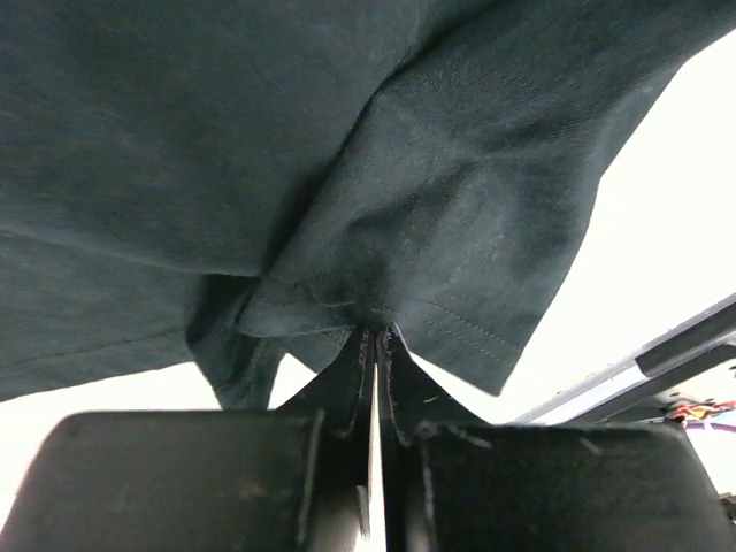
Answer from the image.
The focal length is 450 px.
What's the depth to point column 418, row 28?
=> 0.096 m
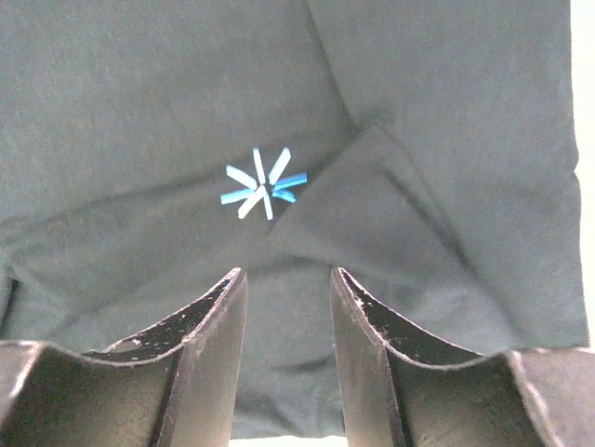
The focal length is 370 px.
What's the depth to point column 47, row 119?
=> 0.208 m
